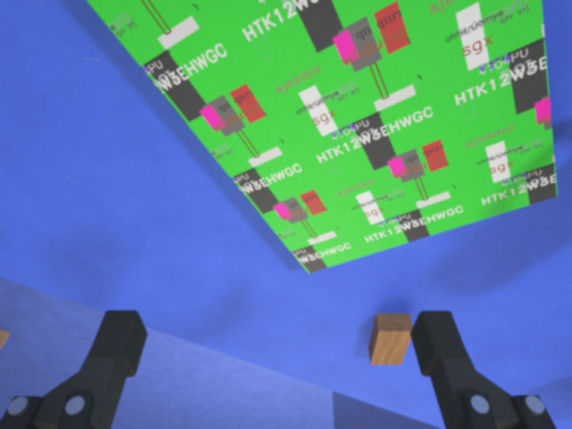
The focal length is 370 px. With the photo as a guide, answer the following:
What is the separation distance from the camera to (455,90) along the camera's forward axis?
0.18m

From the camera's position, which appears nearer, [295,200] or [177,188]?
[295,200]

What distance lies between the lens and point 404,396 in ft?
1.55

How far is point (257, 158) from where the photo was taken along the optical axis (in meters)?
0.21

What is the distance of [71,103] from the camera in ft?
0.68

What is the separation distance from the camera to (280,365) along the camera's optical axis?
1.391 ft

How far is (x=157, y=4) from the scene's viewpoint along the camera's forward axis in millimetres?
155

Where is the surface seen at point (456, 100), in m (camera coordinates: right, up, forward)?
(0.082, 0.055, 0.179)

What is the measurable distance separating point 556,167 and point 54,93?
29.6 cm

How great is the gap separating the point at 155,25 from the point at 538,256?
0.984ft

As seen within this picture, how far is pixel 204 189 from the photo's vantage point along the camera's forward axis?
9.74 inches

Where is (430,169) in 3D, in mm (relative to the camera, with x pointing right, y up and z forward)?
(81, 25, 207)

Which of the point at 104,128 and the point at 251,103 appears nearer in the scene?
the point at 251,103

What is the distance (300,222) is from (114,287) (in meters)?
0.19

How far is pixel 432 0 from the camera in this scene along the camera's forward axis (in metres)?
0.15

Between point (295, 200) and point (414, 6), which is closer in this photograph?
point (414, 6)

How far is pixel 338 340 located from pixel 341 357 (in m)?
0.04
